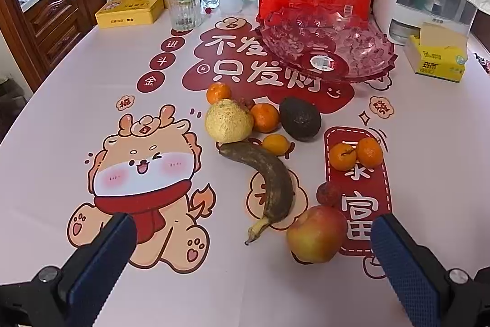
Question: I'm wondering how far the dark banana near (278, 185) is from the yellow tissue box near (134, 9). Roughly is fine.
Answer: 60 centimetres

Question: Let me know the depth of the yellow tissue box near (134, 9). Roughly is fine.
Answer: 64 centimetres

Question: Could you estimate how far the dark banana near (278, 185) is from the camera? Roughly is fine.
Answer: 34 centimetres

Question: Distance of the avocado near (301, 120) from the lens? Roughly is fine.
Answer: 38 centimetres

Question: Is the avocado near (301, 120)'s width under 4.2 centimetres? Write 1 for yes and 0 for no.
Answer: 0

